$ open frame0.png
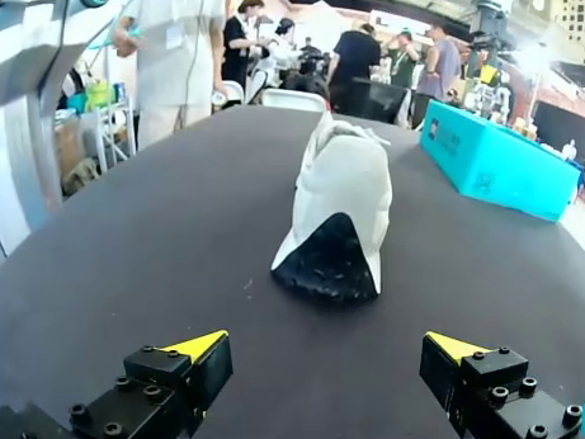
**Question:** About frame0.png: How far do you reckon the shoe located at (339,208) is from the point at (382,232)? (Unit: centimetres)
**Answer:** around 4.1 centimetres

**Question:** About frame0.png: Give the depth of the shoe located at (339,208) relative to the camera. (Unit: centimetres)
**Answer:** around 17.1 centimetres

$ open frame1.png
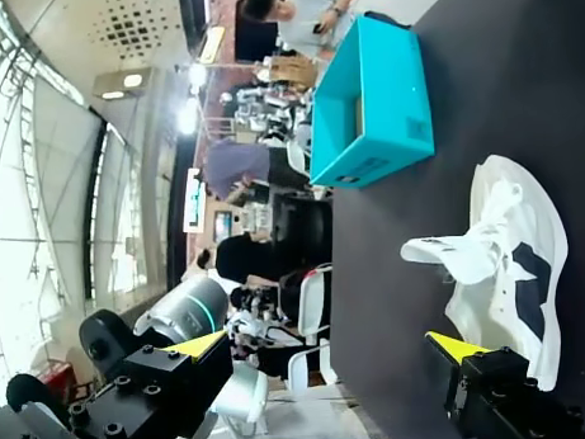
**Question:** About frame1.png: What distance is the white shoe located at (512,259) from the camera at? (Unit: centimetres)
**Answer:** around 18.1 centimetres

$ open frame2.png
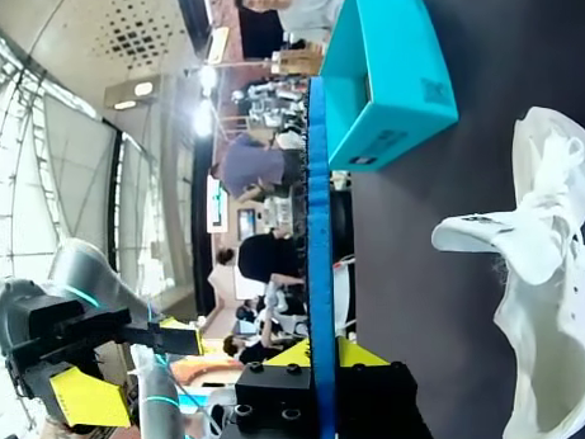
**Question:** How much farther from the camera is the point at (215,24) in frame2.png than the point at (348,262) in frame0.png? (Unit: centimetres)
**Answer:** 472.8 centimetres

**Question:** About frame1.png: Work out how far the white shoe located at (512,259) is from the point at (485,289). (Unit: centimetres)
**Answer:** around 4.1 centimetres

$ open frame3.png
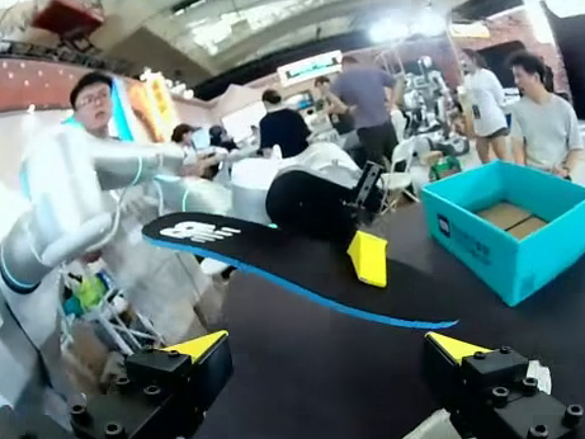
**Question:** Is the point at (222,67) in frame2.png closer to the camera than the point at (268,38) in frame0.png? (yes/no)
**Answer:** no

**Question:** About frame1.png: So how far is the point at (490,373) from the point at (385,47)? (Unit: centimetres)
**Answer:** around 53.9 centimetres

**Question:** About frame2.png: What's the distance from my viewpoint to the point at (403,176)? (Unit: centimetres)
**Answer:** around 52.1 centimetres

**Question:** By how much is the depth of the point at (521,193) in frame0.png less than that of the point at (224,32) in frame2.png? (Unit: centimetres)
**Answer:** 461.6 centimetres

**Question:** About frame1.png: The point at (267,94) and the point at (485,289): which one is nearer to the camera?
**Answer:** the point at (485,289)

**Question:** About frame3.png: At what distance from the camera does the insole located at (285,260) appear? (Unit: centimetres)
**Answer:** around 17.2 centimetres

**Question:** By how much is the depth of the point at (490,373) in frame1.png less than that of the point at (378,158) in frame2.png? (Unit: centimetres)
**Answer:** 50.4 centimetres

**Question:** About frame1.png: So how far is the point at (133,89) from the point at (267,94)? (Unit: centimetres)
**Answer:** around 363.8 centimetres

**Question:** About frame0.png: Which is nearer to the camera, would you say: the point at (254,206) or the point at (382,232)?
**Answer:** the point at (382,232)

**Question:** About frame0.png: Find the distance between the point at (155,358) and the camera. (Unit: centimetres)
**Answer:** around 7.3 centimetres

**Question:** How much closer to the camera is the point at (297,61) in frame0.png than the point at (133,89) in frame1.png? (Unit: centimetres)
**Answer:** 221.1 centimetres

